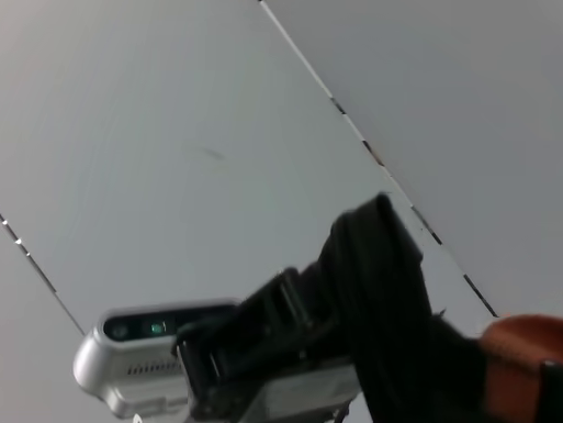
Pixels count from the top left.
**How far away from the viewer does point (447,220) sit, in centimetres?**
77.2 cm

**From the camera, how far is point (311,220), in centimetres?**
79.5 cm

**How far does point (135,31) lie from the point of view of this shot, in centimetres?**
78.5 cm

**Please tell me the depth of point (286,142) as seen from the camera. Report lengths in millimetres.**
801 mm

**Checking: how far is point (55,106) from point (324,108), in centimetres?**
31.6 cm

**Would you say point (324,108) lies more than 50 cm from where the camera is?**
yes

